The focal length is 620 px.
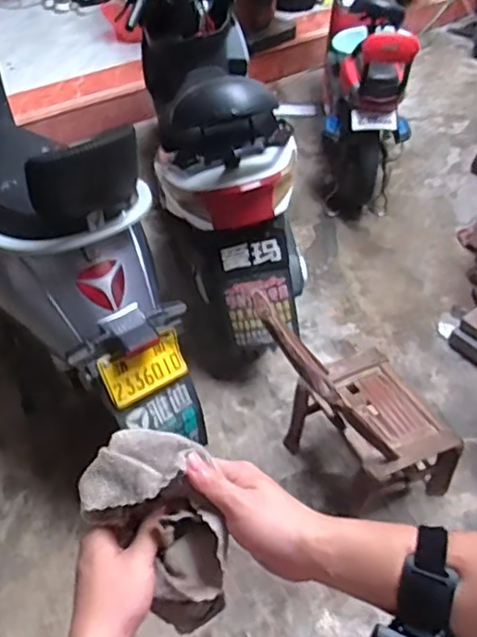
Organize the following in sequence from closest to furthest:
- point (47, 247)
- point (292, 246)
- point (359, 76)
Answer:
point (47, 247)
point (292, 246)
point (359, 76)

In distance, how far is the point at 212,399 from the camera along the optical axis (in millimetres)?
1927

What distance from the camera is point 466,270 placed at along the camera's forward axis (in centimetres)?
232.0

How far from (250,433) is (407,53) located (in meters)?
1.292

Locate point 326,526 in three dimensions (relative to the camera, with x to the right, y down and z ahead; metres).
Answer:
(0.065, 0.156, 0.481)

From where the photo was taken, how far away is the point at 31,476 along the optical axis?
1.745 m

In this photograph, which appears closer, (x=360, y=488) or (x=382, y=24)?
(x=360, y=488)

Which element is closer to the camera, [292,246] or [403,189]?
[292,246]

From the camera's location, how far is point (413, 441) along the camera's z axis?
1579 millimetres

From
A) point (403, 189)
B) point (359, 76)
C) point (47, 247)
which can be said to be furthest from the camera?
point (403, 189)

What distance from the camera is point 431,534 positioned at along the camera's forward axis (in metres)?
0.476

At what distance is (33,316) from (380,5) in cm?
173.4

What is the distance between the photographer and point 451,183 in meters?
2.664

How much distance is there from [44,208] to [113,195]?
15.6 centimetres

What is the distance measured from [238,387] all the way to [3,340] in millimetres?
813

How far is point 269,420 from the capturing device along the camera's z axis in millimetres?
1907

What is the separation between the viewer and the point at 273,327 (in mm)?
1370

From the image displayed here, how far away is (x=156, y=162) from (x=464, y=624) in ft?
5.096

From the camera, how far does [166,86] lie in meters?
2.498

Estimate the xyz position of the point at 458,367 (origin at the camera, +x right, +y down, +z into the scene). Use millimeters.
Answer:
(706, 155, 2062)

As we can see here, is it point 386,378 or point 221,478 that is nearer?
point 221,478

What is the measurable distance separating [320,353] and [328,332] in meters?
0.083

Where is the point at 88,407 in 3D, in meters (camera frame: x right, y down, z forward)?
(-0.435, 0.255, 1.771)
